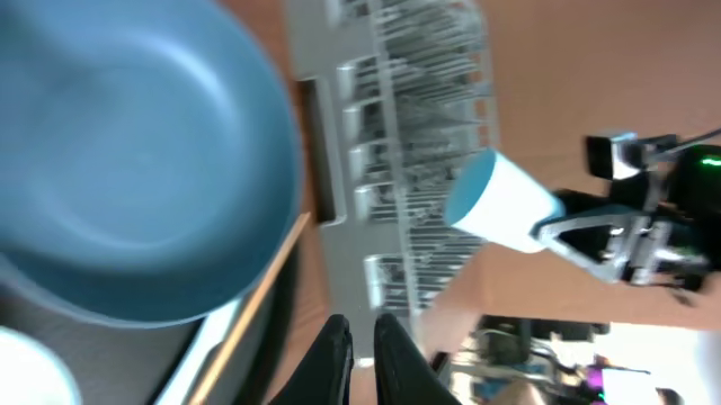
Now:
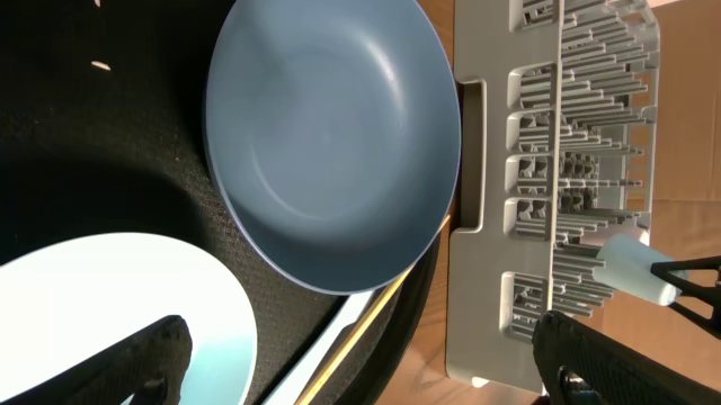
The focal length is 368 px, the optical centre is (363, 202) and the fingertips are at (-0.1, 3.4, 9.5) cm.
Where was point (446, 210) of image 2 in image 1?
[294, 211]
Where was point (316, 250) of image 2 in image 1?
[146, 282]
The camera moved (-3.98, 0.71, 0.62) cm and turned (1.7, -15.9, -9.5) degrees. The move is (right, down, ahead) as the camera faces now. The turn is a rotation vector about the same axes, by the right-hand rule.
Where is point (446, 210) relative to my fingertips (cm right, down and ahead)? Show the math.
In image 1: (294, 211)
Lens distortion: small
With the camera's turn undone = (294, 211) rotated by (-1.7, 15.9, 9.5) degrees = (395, 219)
Shift in x = 395 - 446 = -51 px
Pixels from centre = 395 - 363 = 32 px
Depth = (focal length * move right - pixels from centre * move ahead) / shift = (368 * (-3.98) - 32 * 0.62) / (-51) = (-1464.64 - 19.84) / (-51) = -1484.48 / (-51) = 29.1 cm
Right of the camera = (x - centre x) * depth / focal length = (446 - 363) * 29.1 / 368 = 6.6 cm
Down from the camera = (y - centre y) * depth / focal length = (210 - 202) * 29.1 / 368 = 0.6 cm
From the fingertips = (right, down, depth) - fingertips = (6.6, 0.6, 29.1) - (-0.1, 3.4, 9.5) = (6.7, -2.8, 19.6) cm
Between the fingers? no
